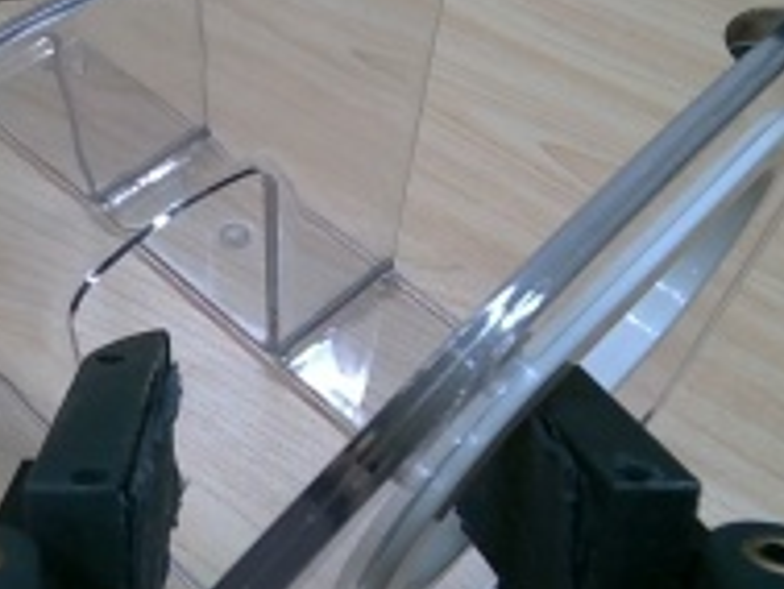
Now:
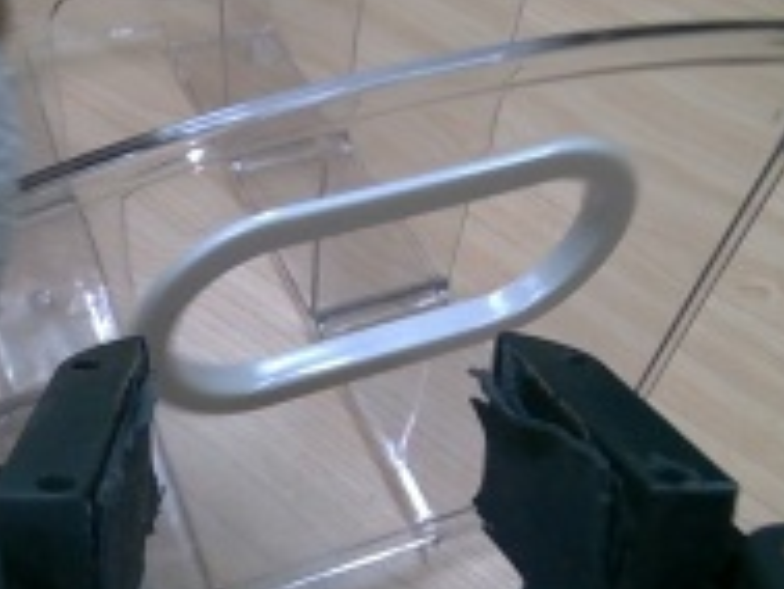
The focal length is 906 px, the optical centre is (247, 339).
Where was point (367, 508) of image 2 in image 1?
hidden
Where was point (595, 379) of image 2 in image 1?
on the gripper
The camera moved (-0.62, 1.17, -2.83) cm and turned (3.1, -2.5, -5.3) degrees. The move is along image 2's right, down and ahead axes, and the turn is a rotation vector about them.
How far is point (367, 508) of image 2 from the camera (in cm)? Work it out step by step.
Match in image 1: hidden, so can't triangulate
Estimated depth ≈ 24.0 cm
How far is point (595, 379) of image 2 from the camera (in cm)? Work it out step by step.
Match in image 1: it moves with the camera, so can't triangulate
Estimated depth ≈ 9.2 cm
